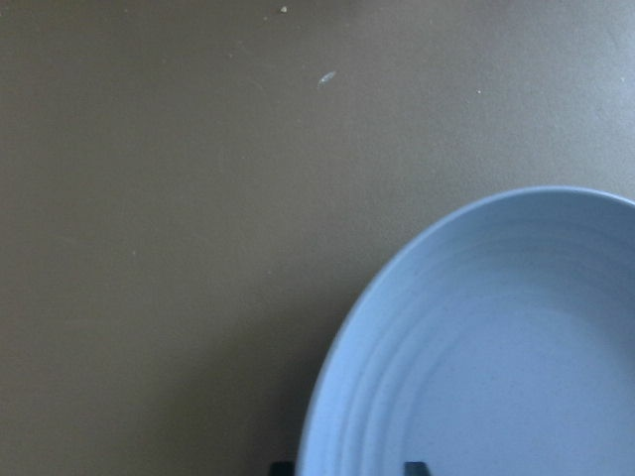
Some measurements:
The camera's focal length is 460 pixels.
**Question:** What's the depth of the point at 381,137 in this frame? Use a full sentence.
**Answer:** The image puts the point at 381,137 at a depth of 7.8 inches.

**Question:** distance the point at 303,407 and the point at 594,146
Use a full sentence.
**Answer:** From the point at 303,407 to the point at 594,146 it is 7.4 inches.

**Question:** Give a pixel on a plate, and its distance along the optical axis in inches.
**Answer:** 496,347, 7.5 inches

